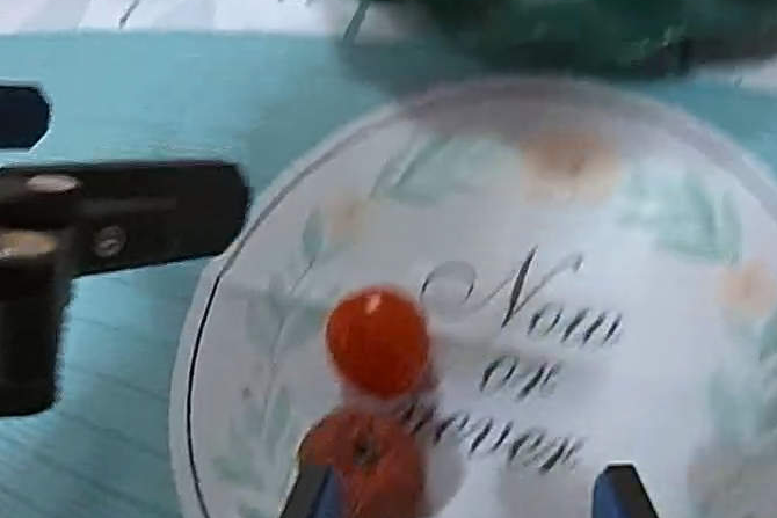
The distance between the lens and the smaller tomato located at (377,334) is 7.1 in.
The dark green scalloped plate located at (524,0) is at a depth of 9.9 in.
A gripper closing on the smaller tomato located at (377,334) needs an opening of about 1.0 in.
